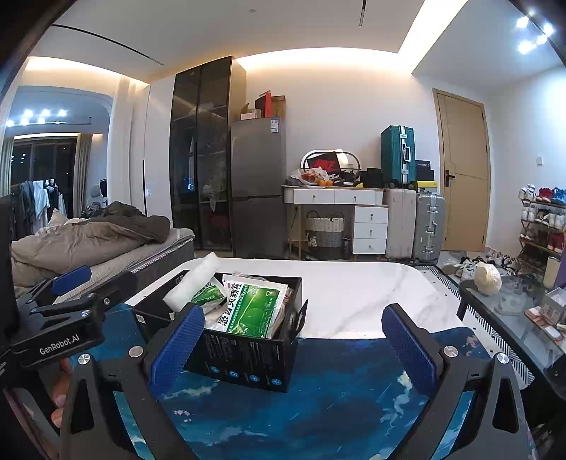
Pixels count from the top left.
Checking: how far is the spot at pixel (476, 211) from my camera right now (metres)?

2.10 m.

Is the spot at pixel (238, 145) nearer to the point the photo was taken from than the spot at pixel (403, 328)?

Nope.

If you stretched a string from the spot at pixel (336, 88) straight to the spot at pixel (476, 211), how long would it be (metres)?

2.37 m.

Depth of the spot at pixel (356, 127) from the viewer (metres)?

2.07 m.

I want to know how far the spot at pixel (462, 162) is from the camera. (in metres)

1.97 m.

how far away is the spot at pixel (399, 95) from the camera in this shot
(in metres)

1.88 m.

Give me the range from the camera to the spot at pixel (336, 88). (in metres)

1.97 m.

